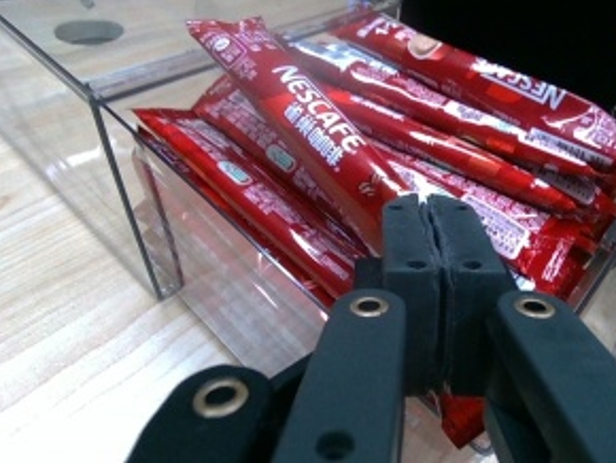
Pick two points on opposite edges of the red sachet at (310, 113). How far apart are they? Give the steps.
Actual size ≈ 1.7 cm
Edges: (283, 138), (326, 100)
Size in the image = √((326 - 283)² + (138 - 100)²) = 57 px
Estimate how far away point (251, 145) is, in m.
0.160
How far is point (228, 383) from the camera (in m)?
0.059
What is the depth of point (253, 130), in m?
0.162
